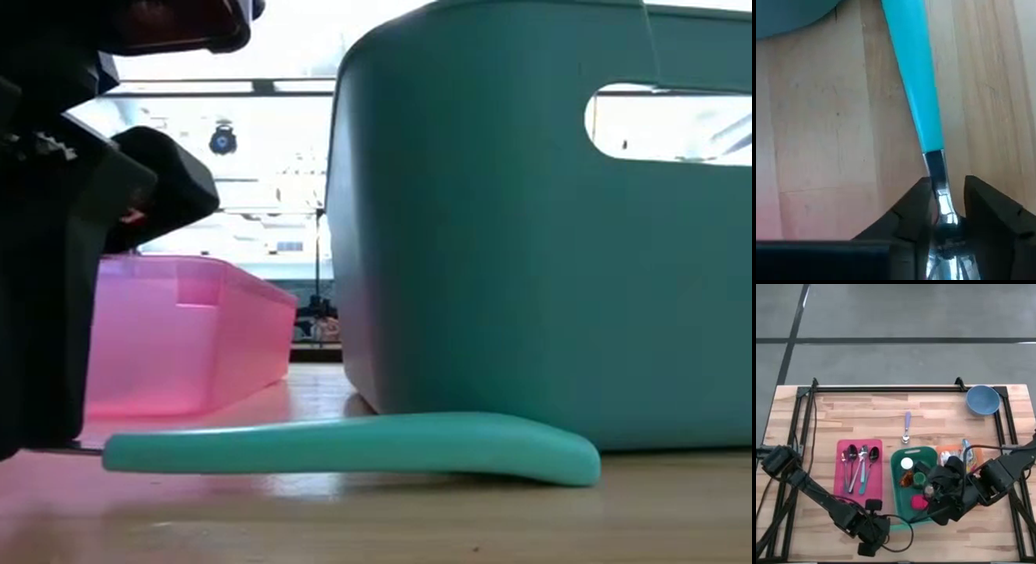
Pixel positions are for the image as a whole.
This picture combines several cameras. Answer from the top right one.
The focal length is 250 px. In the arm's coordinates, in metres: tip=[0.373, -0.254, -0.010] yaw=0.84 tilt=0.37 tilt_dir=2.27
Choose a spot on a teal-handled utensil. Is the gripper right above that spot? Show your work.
Teal-handled utensil: at (911, 70)
Where the gripper would land: (948, 186)
Offset right in the image ≈ -0.016 m
Offset up in the image ≈ 0.048 m
Image right, in the arm's axes = (cos(yaw), sin(yaw)) = (cos(0.84), sin(0.84)) = (0.667, 0.745)
Image up, in the arm's axes = (-sin(yaw), cos(yaw)) = (-0.745, 0.667)
Move = offset right · image right + offset up · image up = -0.016 · (0.667, 0.745) + 0.048 · (-0.745, 0.667) = (-0.046, 0.020) m
New position = tip + move = (0.373, -0.254) + (-0.046, 0.020) = (0.327, -0.234) m
Length of the move = √((-0.046)² + 0.020²) = 0.050 m
Lined up (within 0.02 m)? 0.050 ≥ 0.02, so no
